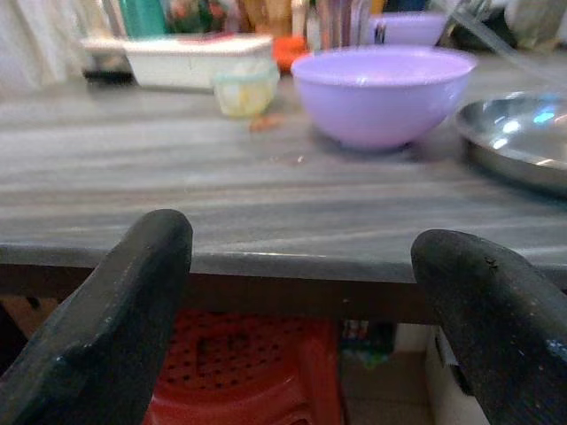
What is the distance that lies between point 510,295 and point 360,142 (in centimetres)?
22.7

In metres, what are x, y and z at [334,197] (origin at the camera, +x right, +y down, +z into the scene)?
(0.033, -0.010, 0.248)

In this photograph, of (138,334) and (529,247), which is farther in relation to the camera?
(529,247)

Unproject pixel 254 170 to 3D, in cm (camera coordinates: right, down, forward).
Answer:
(-2.6, -3.3, 28.9)

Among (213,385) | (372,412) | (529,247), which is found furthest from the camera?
(372,412)

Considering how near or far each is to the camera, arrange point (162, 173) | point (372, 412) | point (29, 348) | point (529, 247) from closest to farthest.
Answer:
point (29, 348), point (529, 247), point (162, 173), point (372, 412)

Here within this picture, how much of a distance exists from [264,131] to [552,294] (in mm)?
323

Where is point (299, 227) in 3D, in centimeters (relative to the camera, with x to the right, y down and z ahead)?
(0.8, 1.0, 22.1)

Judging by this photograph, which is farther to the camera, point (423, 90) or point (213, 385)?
point (213, 385)

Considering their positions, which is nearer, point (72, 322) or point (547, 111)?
point (72, 322)

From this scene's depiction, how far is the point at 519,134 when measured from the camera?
0.288m

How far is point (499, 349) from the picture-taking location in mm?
68

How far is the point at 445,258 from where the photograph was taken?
3.48 inches

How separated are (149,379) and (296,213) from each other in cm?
16.9

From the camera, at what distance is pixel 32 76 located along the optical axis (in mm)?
851

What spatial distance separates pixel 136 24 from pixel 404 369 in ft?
3.209

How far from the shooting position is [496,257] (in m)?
0.076

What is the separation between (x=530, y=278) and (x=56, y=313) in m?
0.086

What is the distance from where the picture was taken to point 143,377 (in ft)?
0.225

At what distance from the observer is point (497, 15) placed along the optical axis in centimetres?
63.0

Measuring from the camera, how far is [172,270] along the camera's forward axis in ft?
0.273

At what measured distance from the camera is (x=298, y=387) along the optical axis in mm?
466
